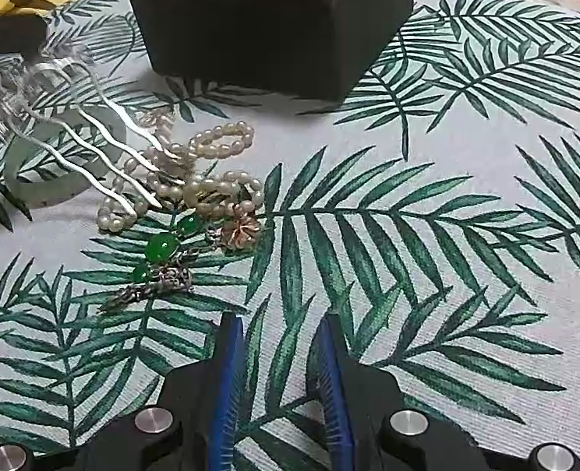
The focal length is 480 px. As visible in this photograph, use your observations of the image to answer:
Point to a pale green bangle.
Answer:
(49, 184)

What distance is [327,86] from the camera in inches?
8.79

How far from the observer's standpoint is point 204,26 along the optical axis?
23.0 centimetres

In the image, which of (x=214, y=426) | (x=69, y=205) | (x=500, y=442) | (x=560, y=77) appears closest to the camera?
(x=214, y=426)

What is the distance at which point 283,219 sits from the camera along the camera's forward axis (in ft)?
0.597

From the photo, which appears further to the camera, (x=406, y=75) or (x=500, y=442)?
(x=406, y=75)

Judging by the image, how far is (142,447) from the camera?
72 mm

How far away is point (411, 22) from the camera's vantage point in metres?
0.286

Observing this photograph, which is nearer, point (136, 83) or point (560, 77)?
point (560, 77)

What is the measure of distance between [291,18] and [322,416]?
0.167 metres

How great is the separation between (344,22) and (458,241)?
113 mm

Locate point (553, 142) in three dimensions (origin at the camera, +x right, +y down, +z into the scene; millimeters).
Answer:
(120, -41, 192)

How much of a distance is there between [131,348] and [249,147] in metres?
0.106

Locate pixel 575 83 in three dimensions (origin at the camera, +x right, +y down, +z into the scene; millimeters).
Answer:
(159, -82, 222)

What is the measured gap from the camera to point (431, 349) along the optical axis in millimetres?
137

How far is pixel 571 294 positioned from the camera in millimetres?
141

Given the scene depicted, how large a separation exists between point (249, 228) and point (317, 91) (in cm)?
8.9

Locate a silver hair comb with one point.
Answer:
(79, 122)

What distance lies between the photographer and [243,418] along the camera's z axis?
13.1 cm
